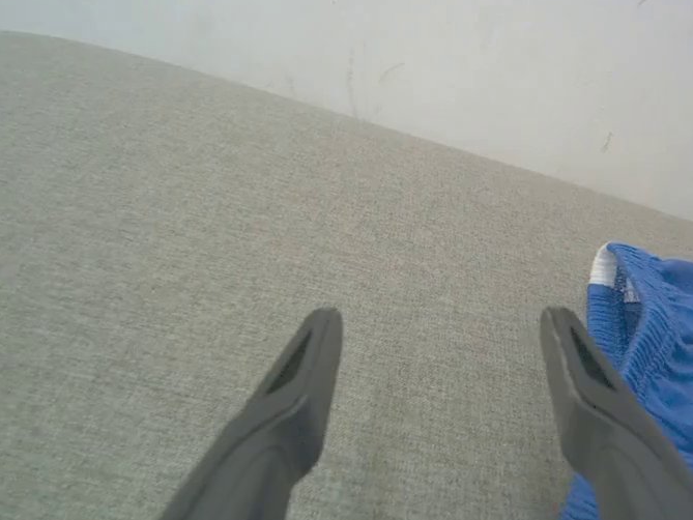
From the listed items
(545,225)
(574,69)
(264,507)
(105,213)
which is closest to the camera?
(264,507)

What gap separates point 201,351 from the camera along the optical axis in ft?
0.60

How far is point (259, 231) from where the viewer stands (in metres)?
0.24

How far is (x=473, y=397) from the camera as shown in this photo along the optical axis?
17.8cm

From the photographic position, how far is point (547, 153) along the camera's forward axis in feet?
1.62

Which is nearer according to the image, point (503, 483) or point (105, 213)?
point (503, 483)

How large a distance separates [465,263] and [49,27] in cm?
51.8

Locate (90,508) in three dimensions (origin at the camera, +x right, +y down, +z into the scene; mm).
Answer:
(-64, 64, 146)

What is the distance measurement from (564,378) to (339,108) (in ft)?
1.58

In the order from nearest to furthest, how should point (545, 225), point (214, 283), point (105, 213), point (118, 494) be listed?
point (118, 494), point (214, 283), point (105, 213), point (545, 225)

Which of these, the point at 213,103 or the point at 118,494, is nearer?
the point at 118,494

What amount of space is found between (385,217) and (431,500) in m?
0.14

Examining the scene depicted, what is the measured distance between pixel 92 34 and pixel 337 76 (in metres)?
0.24

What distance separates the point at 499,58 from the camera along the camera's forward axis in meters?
0.45

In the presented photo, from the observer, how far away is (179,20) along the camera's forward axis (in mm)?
515

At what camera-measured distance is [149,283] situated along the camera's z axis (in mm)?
206

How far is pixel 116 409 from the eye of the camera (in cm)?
16.6

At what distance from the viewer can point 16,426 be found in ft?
0.53

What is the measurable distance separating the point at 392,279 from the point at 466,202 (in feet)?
0.30

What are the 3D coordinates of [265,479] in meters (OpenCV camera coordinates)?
(-0.011, 0.030, 0.075)

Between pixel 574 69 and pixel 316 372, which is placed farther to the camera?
pixel 574 69

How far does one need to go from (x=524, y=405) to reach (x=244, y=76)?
0.46 meters

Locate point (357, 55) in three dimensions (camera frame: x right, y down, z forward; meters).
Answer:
(0.010, -0.193, 0.490)
